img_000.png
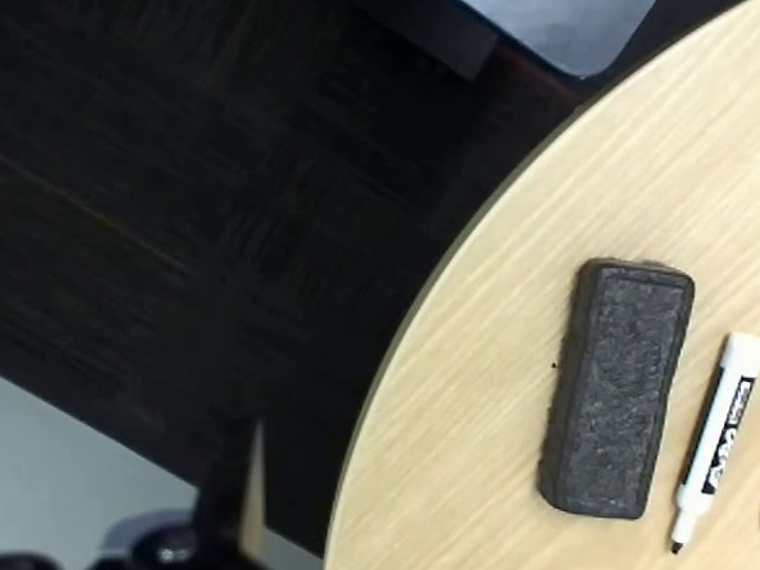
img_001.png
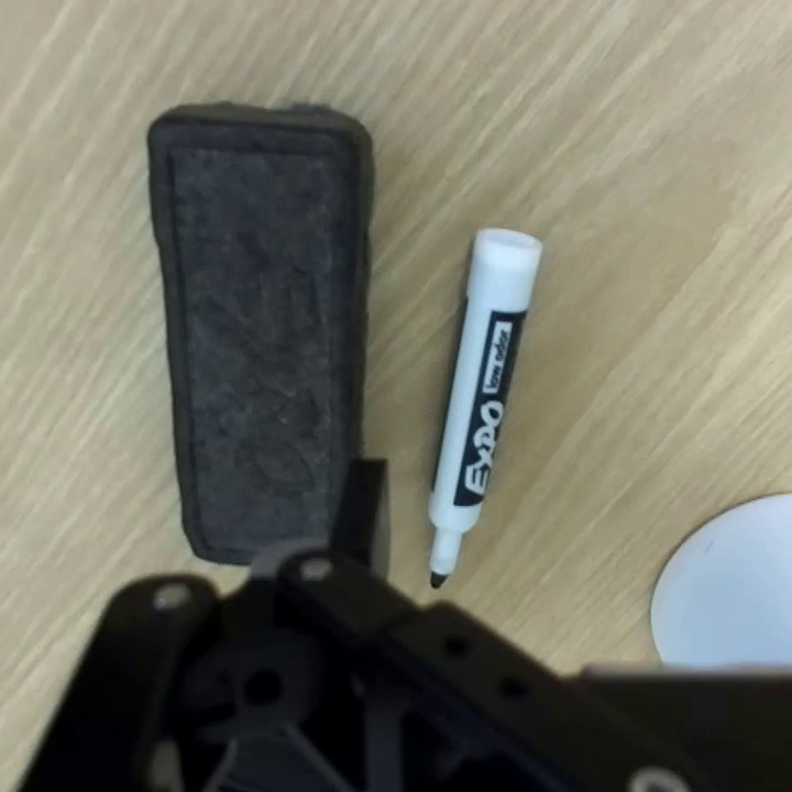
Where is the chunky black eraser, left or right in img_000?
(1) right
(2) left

1

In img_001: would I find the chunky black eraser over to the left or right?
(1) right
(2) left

2

